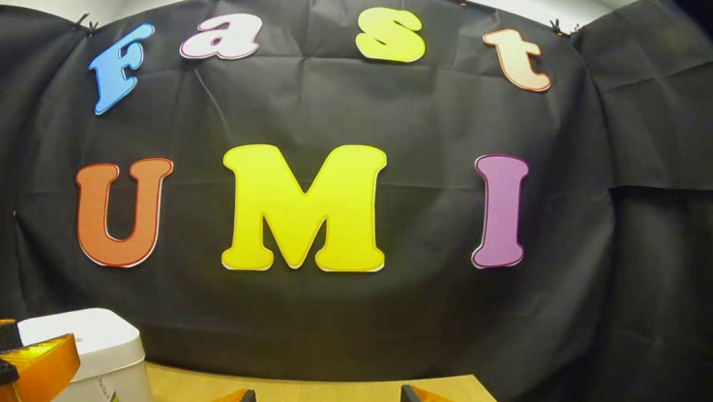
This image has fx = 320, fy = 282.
- How far from the camera would you say pixel (151,205) is? Answer in cm.
- 64.2 cm
- From pixel (250,174), how far is pixel (319,141)? Answer in cm.
- 17.7 cm
- Depth of pixel (197,399) from the viewer? Answer in cm.
- 51.2 cm
- Could you estimate how far pixel (373,183) is from the camera? Answer in cm.
- 68.5 cm
- What is the distance between the camera and pixel (550,371)? Answer in cm.
- 66.0 cm
- Along the viewing direction, how far away is pixel (319,141)? Answer in cm.
- 69.7 cm
- depth of pixel (250,174)
Answer in cm.
- 66.8 cm
